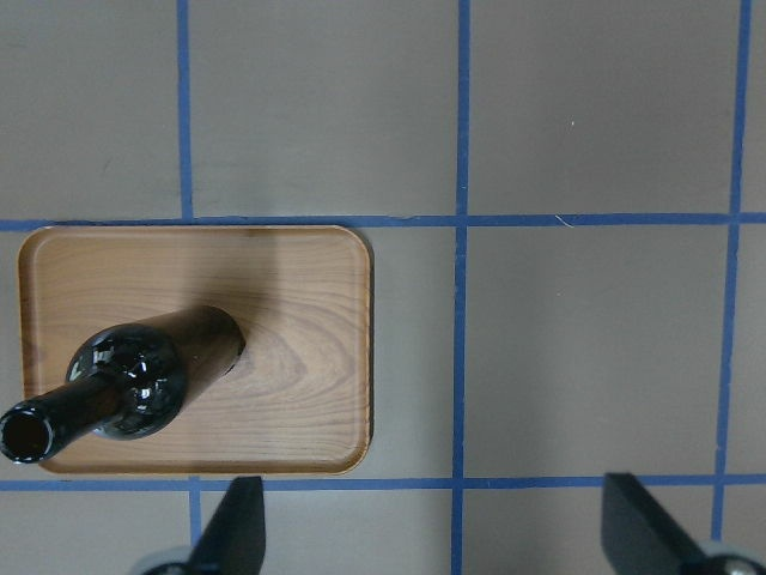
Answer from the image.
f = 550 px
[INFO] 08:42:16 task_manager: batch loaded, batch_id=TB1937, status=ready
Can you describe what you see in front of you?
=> I see a dark glass bottle on a rectangular wooden tray, which sits on a grey surface marked with a grid of blue lines, with two dark gripper fingers at the bottom edge.
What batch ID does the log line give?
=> TB1937
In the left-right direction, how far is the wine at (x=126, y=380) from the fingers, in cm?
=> 16.4 left
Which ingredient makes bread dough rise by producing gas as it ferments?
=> Yeast
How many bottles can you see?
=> There is one bottle.
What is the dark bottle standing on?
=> A wooden tray
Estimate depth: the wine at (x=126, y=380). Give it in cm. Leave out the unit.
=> 32.2
